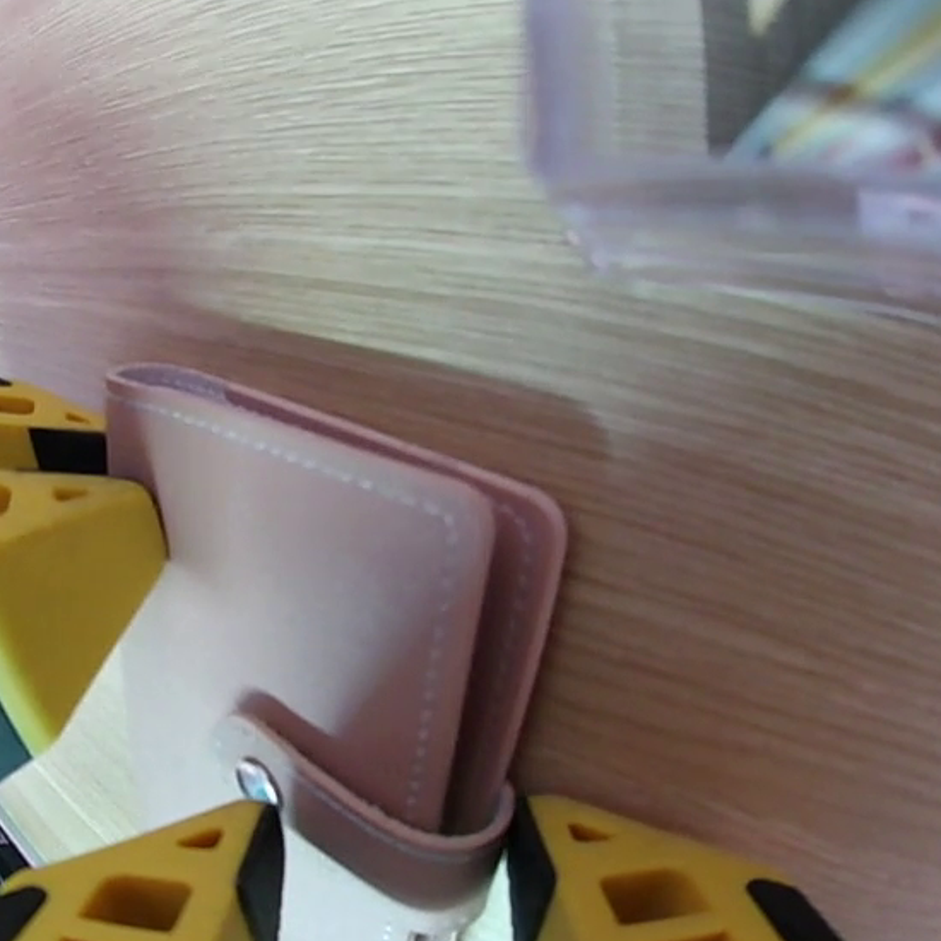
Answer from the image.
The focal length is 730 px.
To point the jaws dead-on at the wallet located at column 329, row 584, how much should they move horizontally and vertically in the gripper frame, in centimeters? 0.9 left / 3.3 up
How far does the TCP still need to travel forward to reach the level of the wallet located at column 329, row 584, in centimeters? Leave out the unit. 1.4
